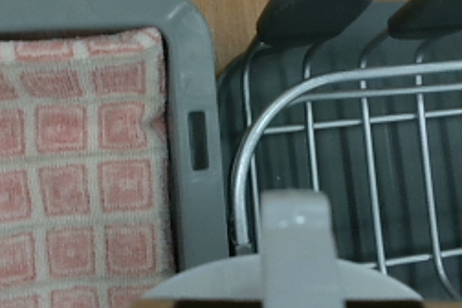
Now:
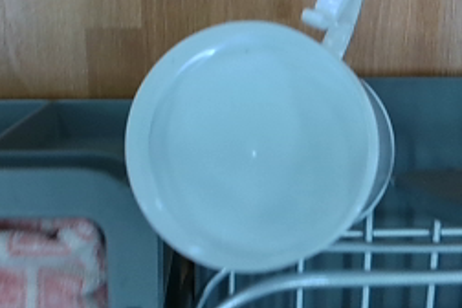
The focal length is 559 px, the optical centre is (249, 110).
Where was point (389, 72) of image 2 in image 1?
hidden
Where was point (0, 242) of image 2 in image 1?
[80, 45]
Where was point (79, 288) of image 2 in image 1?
[141, 112]
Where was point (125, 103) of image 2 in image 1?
hidden
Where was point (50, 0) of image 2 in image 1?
out of view
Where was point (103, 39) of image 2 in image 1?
out of view
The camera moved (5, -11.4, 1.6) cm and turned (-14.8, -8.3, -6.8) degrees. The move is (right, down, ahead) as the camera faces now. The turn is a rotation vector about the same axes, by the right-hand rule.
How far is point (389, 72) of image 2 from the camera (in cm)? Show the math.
In image 1: hidden, so can't triangulate
Depth by eye ~ 28.6 cm
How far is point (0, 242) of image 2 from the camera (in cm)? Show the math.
In image 1: (80, 45)
Lens distortion: small
Without the rotation = (80, 45) rotated by (14.8, 8.3, 6.8) degrees = (175, -121)
Disparity in y = -121 - 242 = -363 px
Pixels from centre = -121 - 110 = -231 px
Depth = (focal length * move down - pixels from centre * move ahead) / disparity = (559 * (-11.4) - (-231) * 1.6) / (-363) = (-6372.6 - (-369.6)) / (-363) = -6003 / (-363) = 16.5 cm
